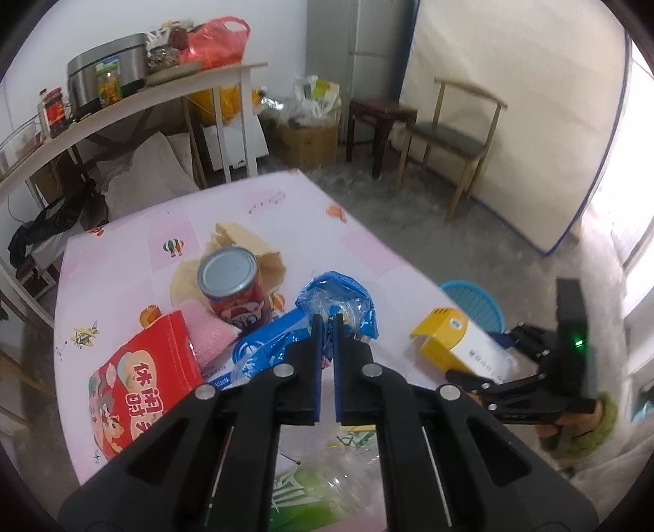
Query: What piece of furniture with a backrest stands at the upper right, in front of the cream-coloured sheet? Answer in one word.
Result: Chair
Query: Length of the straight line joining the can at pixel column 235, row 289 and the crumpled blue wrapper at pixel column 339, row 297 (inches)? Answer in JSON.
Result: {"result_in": 4.6}
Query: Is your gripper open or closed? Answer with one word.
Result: Closed
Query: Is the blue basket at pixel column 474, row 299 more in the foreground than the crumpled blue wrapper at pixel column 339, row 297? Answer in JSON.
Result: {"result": false}
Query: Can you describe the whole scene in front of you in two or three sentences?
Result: I'm looking down at a pale pink and white patterned table holding a can, a red packet, crumpled blue packaging, brown paper and a yellow and white box. My black gripper is holding something blue and shiny, and another black gripper is near the yellow and white box on the right. Behind the table are a wooden chair, a dark stool and a white shelf with containers and bags on it, all on a grey floor.
